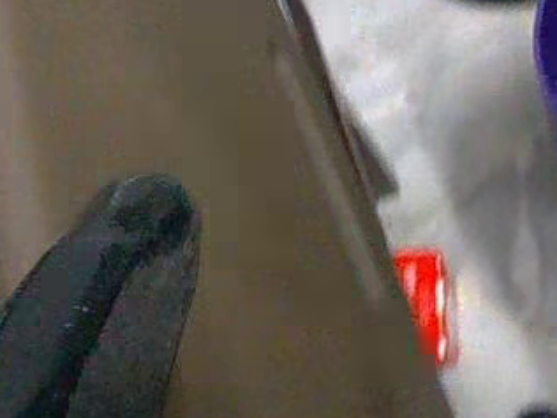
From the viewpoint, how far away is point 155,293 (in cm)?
8.5

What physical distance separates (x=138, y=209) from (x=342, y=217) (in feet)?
0.74

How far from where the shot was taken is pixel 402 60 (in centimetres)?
90.4

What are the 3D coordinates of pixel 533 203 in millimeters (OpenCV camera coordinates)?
(296, -5, 813)

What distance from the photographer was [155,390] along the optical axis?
3.50 inches

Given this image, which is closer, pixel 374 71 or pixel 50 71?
pixel 50 71

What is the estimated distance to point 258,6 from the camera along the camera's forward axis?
13.73 inches

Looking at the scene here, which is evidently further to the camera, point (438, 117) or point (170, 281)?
point (438, 117)

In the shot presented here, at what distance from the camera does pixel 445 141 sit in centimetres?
86.4

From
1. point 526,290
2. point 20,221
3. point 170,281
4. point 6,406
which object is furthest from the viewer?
point 526,290

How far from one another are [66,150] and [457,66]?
30.08 inches

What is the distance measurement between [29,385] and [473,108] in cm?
85.1

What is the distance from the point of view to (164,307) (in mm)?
90

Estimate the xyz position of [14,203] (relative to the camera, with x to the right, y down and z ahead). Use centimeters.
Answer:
(-6.0, -0.1, 17.3)

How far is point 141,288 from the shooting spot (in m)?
0.08

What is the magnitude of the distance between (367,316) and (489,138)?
622mm

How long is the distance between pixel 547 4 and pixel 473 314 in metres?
0.38

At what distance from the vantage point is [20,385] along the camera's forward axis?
0.06 meters

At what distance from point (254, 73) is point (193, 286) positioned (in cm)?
20.8

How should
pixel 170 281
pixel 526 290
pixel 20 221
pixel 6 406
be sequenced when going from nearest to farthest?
1. pixel 6 406
2. pixel 170 281
3. pixel 20 221
4. pixel 526 290

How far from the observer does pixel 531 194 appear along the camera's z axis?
81.6 centimetres

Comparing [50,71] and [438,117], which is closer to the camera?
[50,71]

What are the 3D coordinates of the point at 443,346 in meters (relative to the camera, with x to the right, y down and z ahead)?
(0.166, 0.138, 0.715)
